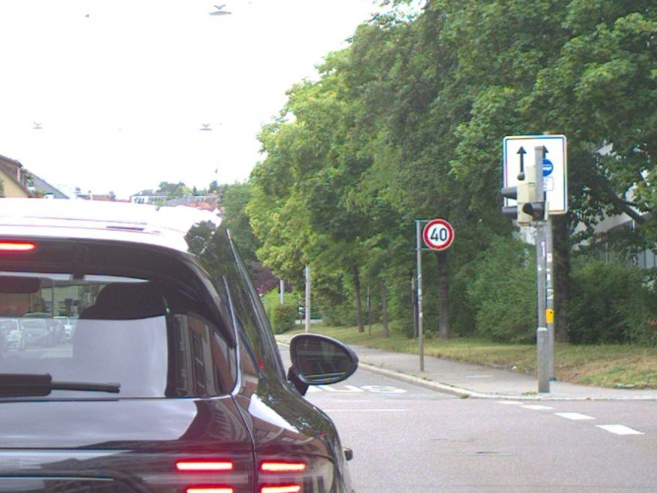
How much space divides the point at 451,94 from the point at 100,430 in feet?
169

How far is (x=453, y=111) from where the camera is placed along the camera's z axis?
55771 mm

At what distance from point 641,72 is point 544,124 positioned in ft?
9.85

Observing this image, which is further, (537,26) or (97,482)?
(537,26)

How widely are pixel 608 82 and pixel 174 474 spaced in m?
36.6

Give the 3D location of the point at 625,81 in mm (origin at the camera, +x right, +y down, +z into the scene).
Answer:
(4682, -2581, 41107)

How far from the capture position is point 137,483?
17.5 ft

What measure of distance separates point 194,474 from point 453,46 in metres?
48.9

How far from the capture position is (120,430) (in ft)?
17.4

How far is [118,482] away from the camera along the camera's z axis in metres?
5.32

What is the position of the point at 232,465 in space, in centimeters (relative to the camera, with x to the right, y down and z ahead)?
(-20, 45, 538)

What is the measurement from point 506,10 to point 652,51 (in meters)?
2.92

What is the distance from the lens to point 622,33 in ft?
140

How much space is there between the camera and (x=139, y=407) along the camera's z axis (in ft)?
17.6

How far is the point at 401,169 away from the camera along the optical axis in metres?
62.2

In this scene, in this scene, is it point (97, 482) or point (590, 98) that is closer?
point (97, 482)

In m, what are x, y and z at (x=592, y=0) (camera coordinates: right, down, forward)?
(4.42, -4.11, 43.83)

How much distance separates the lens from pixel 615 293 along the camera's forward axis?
6122 cm

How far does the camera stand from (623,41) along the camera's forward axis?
1660 inches

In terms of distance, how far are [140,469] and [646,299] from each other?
5643 centimetres
